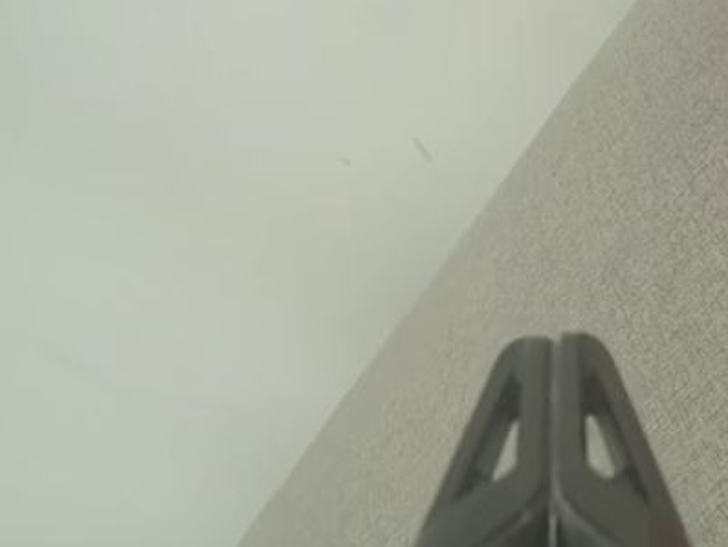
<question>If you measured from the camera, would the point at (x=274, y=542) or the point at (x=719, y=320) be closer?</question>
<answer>The point at (x=719, y=320).</answer>
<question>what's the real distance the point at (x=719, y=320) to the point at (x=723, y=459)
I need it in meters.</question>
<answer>0.046 meters.</answer>
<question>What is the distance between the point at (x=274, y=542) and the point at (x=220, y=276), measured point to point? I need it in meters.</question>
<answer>0.192 meters.</answer>
